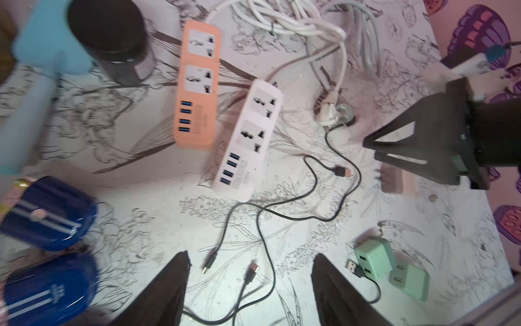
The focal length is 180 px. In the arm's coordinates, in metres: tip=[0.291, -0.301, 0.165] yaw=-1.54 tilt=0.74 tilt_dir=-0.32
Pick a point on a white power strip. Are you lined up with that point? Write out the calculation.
White power strip: at (239, 173)
Where the gripper would land if lowered vertically: (216, 227)
Offset right in the image ≈ 0.022 m
Offset up in the image ≈ 0.062 m
Image right, in the arm's axes = (cos(yaw), sin(yaw)) = (cos(-1.54), sin(-1.54)) = (0.031, -1.000)
Image up, in the arm's axes = (-sin(yaw), cos(yaw)) = (1.000, 0.031)
Move = offset right × image right + offset up × image up = 0.022 × (0.031, -1.000) + 0.062 × (1.000, 0.031) = (0.063, -0.020) m
Target = tip + move = (0.291, -0.301) + (0.063, -0.020) = (0.354, -0.321) m
Distance to move = √(0.063² + (-0.020)²) = 0.066 m
Lined up (within 0.02 m)? 0.066 ≥ 0.02, so no
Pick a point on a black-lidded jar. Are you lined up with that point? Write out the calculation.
Black-lidded jar: at (105, 23)
Where the gripper would land if lowered vertically: (216, 227)
Offset right in the image ≈ -0.126 m
Offset up in the image ≈ 0.196 m
Image right, in the arm's axes = (cos(yaw), sin(yaw)) = (cos(-1.54), sin(-1.54)) = (0.031, -1.000)
Image up, in the arm's axes = (-sin(yaw), cos(yaw)) = (1.000, 0.031)
Move = offset right × image right + offset up × image up = -0.126 × (0.031, -1.000) + 0.196 × (1.000, 0.031) = (0.192, 0.132) m
Target = tip + move = (0.291, -0.301) + (0.192, 0.132) = (0.483, -0.169) m
Distance to move = √(0.192² + 0.132²) = 0.233 m
Lined up (within 0.02 m)? 0.233 ≥ 0.02, so no
